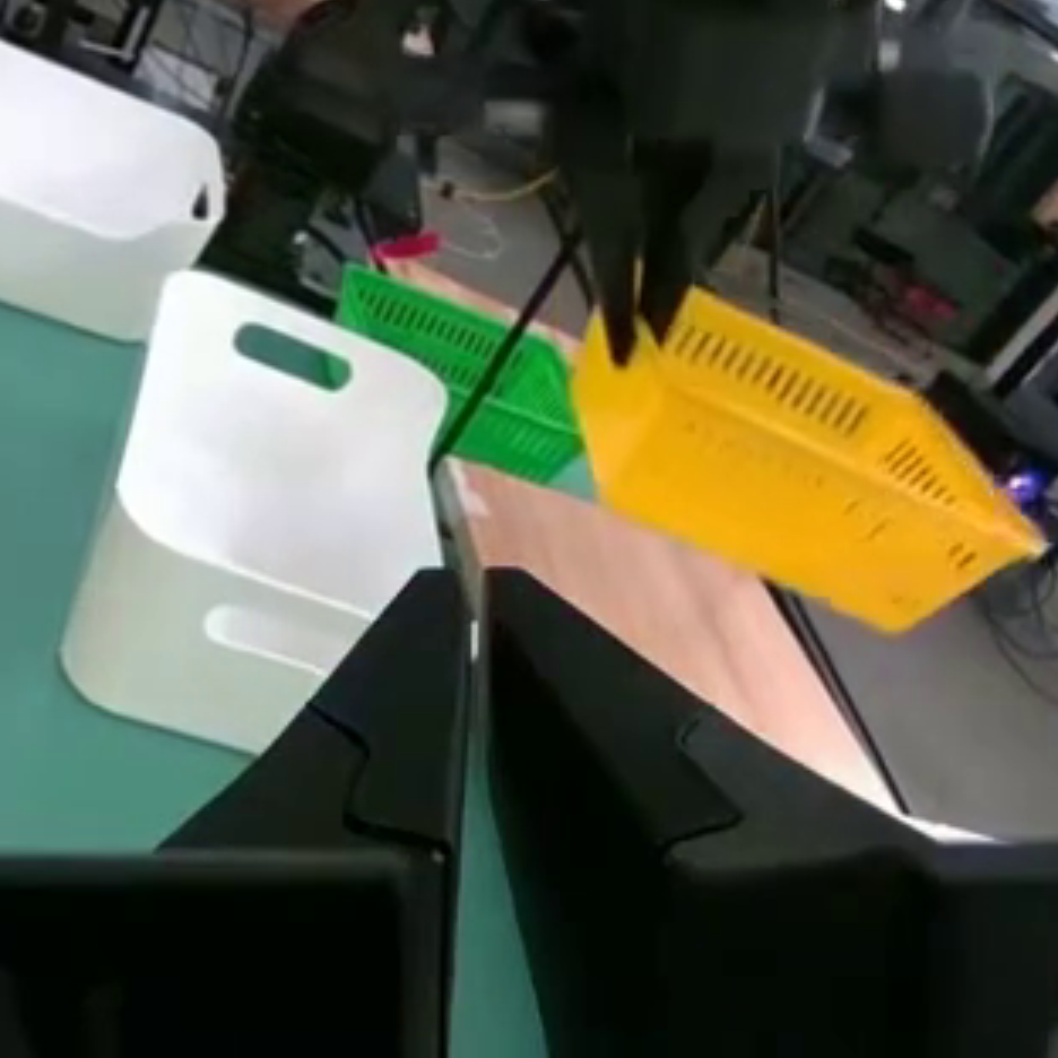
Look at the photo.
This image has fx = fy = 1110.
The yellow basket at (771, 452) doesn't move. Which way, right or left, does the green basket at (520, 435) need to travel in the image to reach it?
Right.

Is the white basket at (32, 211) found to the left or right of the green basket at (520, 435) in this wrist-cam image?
Left.

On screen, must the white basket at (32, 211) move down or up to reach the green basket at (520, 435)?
Down.

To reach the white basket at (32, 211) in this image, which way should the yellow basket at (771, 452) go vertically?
Up.

